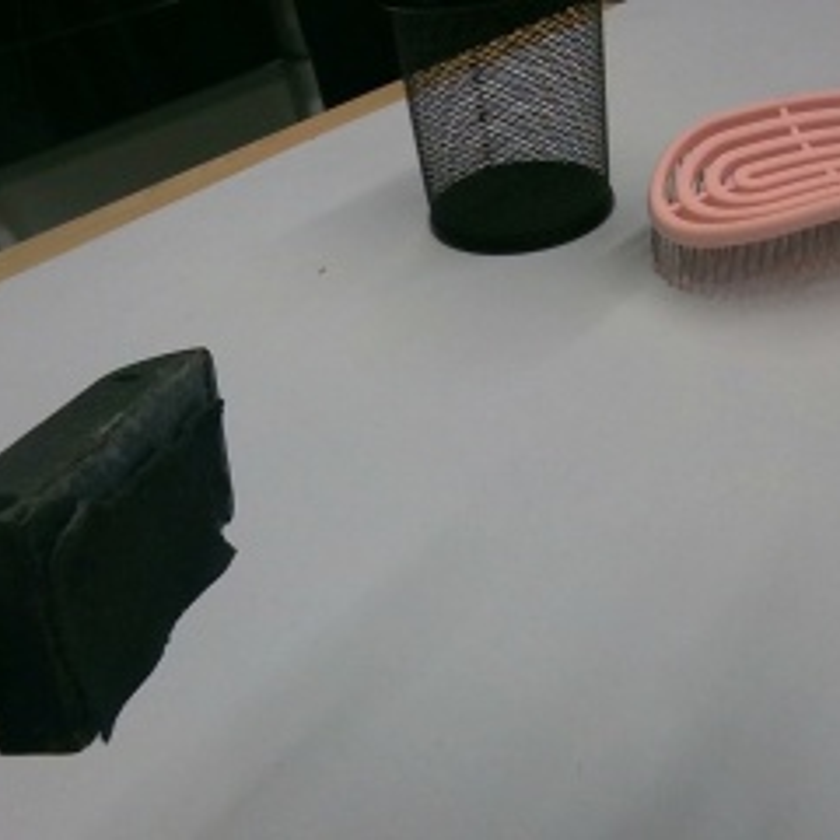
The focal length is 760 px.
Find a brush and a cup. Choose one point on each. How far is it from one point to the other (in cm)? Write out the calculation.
Brush: at (810, 166), depth ≈ 26.9 cm
Cup: at (512, 120), depth ≈ 28.4 cm
Offset across the image ≈ 10.8 cm
Depth offset = 28.4 - 26.9 = 1.5 cm
Distance = √(offset across the image² + depth offset²) = √(10.8² + 1.5²) = 10.9 cm
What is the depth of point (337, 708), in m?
0.16
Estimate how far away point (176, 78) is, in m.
1.70
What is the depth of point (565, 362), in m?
0.25
